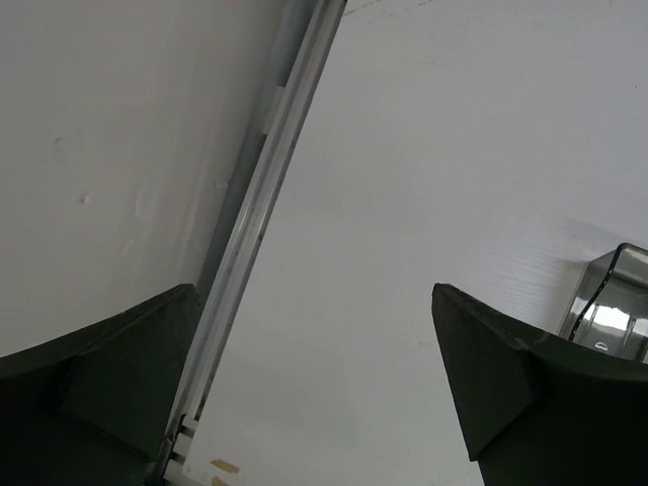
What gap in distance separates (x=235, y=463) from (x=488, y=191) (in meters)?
0.388

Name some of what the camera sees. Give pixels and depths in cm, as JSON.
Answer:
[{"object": "wall rail", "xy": [252, 224], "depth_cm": 47.0}]

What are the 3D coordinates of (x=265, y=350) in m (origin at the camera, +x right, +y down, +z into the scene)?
(-0.066, 0.110, 0.427)

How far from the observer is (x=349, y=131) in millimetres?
464

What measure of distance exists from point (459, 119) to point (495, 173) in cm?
7.4

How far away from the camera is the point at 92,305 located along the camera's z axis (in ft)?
1.152

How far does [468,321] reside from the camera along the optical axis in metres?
0.108

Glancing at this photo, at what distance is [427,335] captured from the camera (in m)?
0.398

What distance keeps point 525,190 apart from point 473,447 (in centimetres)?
36.4

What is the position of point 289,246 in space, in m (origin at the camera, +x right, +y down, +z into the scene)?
(-0.043, -0.002, 0.447)

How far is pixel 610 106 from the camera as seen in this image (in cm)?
41.0

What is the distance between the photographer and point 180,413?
17.13 inches

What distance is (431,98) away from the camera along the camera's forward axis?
0.451 metres

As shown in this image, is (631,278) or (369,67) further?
(369,67)

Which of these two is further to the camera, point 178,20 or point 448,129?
point 448,129

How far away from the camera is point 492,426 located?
94 millimetres

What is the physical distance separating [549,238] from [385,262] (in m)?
0.165

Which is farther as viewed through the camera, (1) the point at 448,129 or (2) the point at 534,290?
(1) the point at 448,129
